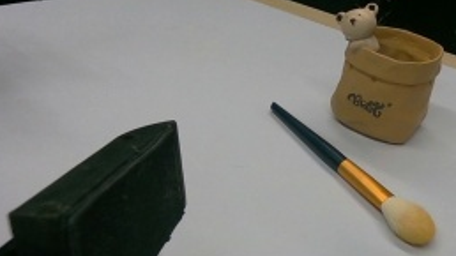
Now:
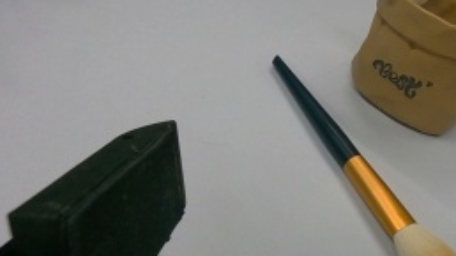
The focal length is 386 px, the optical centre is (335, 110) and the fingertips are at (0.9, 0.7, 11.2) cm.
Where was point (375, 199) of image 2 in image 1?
[363, 185]
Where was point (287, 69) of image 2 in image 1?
[283, 111]
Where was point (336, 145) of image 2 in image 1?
[329, 155]
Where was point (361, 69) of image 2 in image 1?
[339, 103]
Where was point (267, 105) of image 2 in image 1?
[272, 137]
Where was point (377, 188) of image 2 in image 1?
[364, 178]
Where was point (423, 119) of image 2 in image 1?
[389, 132]
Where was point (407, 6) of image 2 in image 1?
[366, 52]
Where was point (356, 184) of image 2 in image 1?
[347, 178]
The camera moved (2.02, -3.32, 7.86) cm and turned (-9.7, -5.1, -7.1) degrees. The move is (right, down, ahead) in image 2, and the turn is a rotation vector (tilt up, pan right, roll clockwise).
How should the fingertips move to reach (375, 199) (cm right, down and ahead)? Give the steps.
Match in image 1: (363, 185)
Lens distortion: small
Without the rotation = (363, 185) rotated by (9.7, 5.1, 7.1) degrees = (392, 124)
Disparity in y = 124 - 199 = -75 px
Pixels from centre = 124 - 110 = 14 px
Depth = (focal length * move down - pixels from centre * move ahead) / disparity = (386 * (-3.32) - 14 * 7.86) / (-75) = (-1281.52 - 110.04) / (-75) = -1391.56 / (-75) = 18.6 cm
Right of the camera = (x - centre x) * depth / focal length = (375 - 335) * 18.6 / 386 = 1.9 cm
Down from the camera = (y - centre y) * depth / focal length = (199 - 110) * 18.6 / 386 = 4.3 cm
Offset = (right, down, depth) - fingertips = (1.9, 4.3, 18.6) - (0.9, 0.7, 11.2) = (1.0, 3.6, 7.4) cm
Between the fingers? no
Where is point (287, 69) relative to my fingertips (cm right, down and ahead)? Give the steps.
Match in image 1: (283, 111)
Lens distortion: small
Without the rotation = (283, 111) rotated by (9.7, 5.1, 7.1) degrees = (321, 41)
Disparity in x = 321 - 287 = 34 px
Pixels from centre = 321 - 335 = -14 px
Depth = (focal length * move right - pixels from centre * move ahead) / disparity = (386 * 2.02 - (-14) * 7.86) / 34 = (779.72 - (-110.04)) / 34 = 889.76 / 34 = 26.2 cm
Right of the camera = (x - centre x) * depth / focal length = (287 - 335) * 26.2 / 386 = -3.3 cm
Down from the camera = (y - centre y) * depth / focal length = (69 - 110) * 26.2 / 386 = -2.8 cm
Offset = (right, down, depth) - fingertips = (-3.3, -2.8, 26.2) - (0.9, 0.7, 11.2) = (-4.2, -3.5, 15.0) cm
Between the fingers? no
